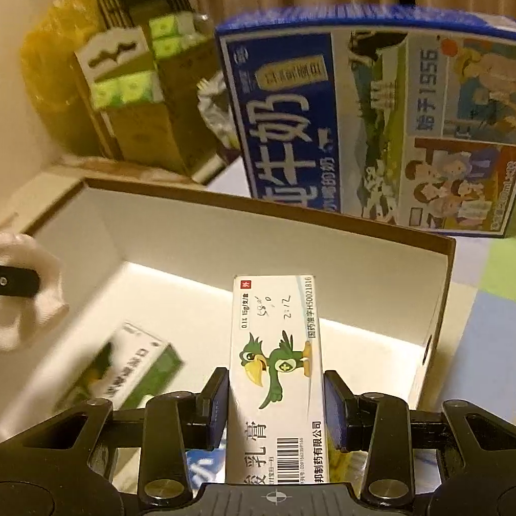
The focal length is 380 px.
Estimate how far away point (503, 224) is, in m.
0.356
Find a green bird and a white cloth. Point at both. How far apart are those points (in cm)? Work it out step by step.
Green bird: pixel (283, 358), depth ≈ 13.9 cm
White cloth: pixel (2, 324), depth ≈ 20.5 cm
Offset across the image ≈ 18.3 cm
Depth offset = 20.5 - 13.9 = 6.6 cm
Distance = √(offset across the image² + depth offset²) = √(18.3² + 6.6²) = 19.5 cm
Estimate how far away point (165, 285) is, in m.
0.386
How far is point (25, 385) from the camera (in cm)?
31.8
